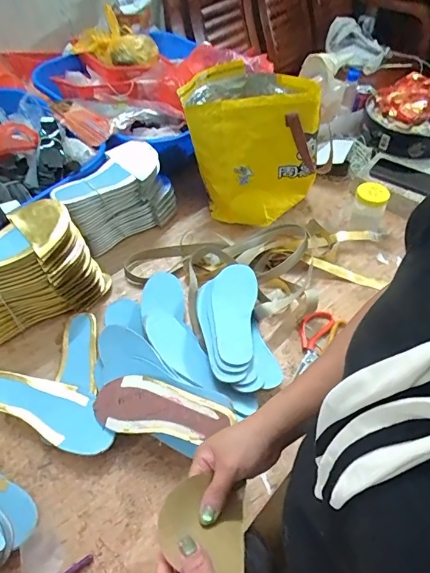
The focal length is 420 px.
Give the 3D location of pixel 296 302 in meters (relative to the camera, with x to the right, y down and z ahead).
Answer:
(0.171, 0.032, 0.874)

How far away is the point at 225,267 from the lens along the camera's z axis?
87.7 centimetres

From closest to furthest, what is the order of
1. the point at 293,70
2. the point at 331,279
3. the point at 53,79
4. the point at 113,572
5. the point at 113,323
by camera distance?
the point at 113,572 → the point at 113,323 → the point at 331,279 → the point at 53,79 → the point at 293,70

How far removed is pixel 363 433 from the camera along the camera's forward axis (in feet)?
0.73

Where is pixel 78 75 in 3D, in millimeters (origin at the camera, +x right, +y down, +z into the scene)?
(-387, -600, 1190)

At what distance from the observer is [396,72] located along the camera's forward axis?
246.6 cm

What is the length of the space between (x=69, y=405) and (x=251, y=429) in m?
0.38

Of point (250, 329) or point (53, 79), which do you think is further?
point (53, 79)

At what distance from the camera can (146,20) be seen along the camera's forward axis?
1511mm

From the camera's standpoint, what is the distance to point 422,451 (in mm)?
184

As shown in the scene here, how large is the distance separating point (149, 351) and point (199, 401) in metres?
0.14

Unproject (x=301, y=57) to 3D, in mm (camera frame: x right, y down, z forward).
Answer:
(493, -1302, 2378)

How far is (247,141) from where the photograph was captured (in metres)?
0.90

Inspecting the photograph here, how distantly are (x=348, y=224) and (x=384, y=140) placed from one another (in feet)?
1.00

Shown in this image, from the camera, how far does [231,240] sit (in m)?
0.97

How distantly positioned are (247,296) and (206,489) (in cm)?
44.2

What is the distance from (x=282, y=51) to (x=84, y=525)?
2.40 m

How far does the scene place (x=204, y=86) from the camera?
0.97 metres

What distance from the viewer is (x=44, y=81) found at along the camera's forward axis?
3.610ft

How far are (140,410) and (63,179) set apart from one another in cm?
52.2

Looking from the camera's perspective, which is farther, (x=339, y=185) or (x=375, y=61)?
(x=375, y=61)

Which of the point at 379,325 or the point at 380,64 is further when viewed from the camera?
the point at 380,64

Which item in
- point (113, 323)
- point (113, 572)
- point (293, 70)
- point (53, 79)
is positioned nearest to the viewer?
point (113, 572)
